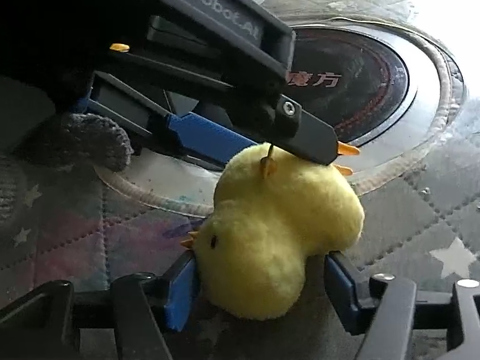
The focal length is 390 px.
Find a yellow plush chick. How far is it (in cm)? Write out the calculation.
Pixel: (281, 210)
Opposite edges: (230, 313), (314, 163)
Size in the image = sqrt((314 - 230)^2 + (313 - 163)^2) = 172 px
True size: about 6.1 cm
Distance from the camera = focal length * true size / size in the image = 390 * 6.1 / 172 = 13.8 cm
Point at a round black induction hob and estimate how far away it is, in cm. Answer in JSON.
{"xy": [347, 77], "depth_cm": 30.8}
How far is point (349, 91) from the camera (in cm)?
29.1
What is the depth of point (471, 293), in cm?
7.9
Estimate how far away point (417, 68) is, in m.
0.301
